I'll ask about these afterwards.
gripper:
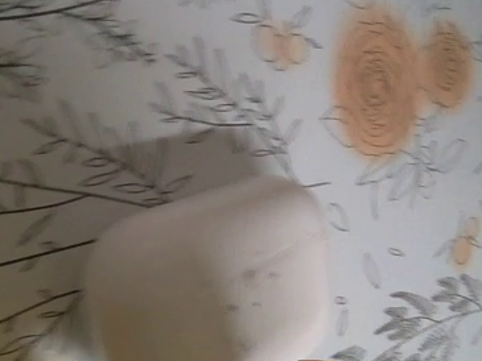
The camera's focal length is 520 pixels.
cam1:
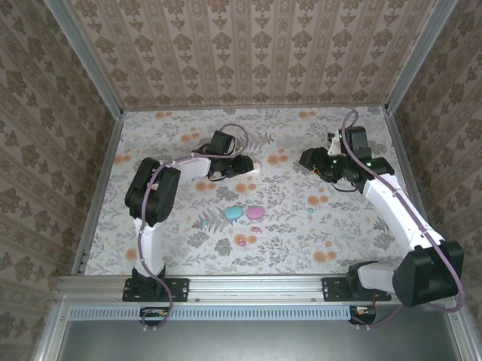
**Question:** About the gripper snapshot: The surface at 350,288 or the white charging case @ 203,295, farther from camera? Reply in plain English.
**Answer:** The surface at 350,288 is deeper.

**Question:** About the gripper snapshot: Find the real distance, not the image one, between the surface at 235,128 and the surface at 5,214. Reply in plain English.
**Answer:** The distance is about 2.3 in.

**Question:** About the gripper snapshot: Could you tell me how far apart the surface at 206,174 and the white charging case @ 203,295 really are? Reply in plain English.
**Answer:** About 1.4 in, straight-line.

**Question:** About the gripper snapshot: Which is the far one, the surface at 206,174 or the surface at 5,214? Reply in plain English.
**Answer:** Looks like the surface at 206,174.

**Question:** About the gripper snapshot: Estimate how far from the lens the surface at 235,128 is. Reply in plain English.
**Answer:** Close to 5.0 in.

